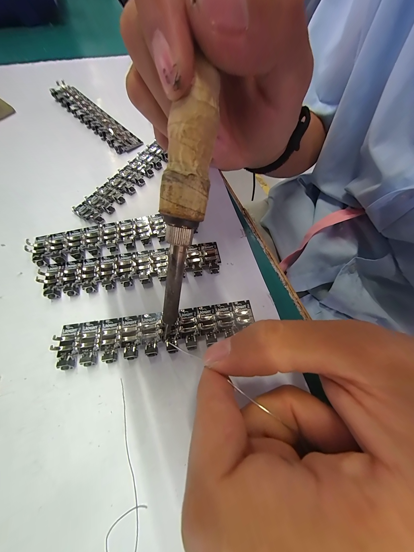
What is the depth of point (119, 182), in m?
0.146
